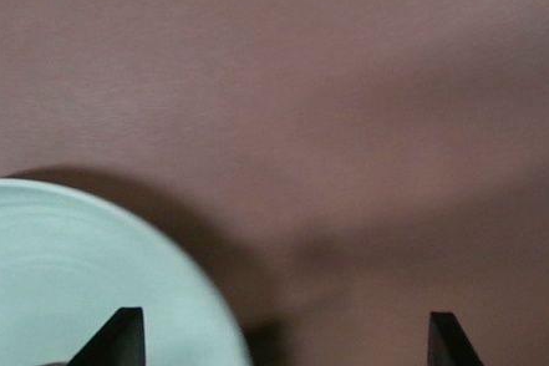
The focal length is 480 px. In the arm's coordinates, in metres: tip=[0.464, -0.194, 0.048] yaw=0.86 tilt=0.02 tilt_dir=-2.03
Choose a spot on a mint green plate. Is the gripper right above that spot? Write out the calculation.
Mint green plate: pixel (28, 264)
Going straight down, the gripper lands at: (297, 277)
Gap right in the picture ≈ -0.123 m
Gap up in the picture ≈ 0.009 m
Picture right, in the arm's axes = (cos(yaw), sin(yaw)) = (cos(0.86), sin(0.86)) = (0.652, 0.758)
Picture up, in the arm's axes = (-sin(yaw), cos(yaw)) = (-0.758, 0.652)
Move = gap right × picture right + gap up × picture up = -0.123 × (0.652, 0.758) + 0.009 × (-0.758, 0.652) = (-0.087, -0.087) m
Goal = tip + move = (0.464, -0.194) + (-0.087, -0.087) = (0.377, -0.281) m
Distance to move = √((-0.087)² + (-0.087)²) = 0.123 m
Lined up (within 0.02 m)? 0.123 ≥ 0.02, so no
